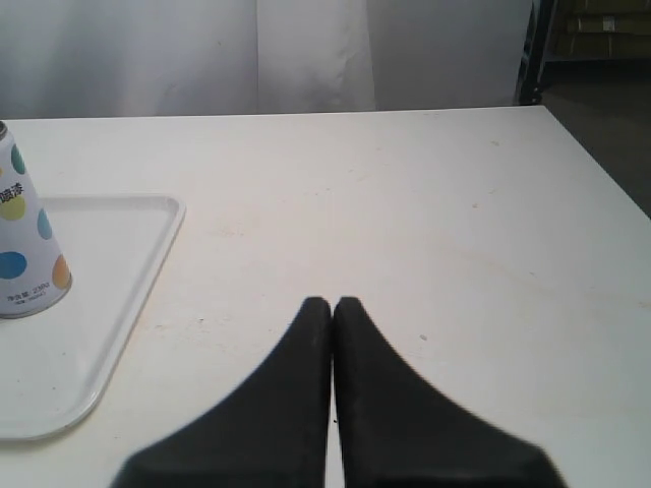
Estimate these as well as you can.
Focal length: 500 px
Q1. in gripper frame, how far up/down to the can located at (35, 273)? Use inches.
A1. 3in down

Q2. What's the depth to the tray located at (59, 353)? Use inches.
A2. 14in

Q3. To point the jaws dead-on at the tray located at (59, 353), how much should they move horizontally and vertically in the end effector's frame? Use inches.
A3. 7in to the left; 5in down

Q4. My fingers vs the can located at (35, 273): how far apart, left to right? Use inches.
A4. 8in to the left

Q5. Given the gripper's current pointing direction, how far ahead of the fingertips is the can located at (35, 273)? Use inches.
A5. 9in

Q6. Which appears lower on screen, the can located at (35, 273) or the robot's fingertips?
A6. the robot's fingertips

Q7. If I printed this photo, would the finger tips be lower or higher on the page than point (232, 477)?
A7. higher

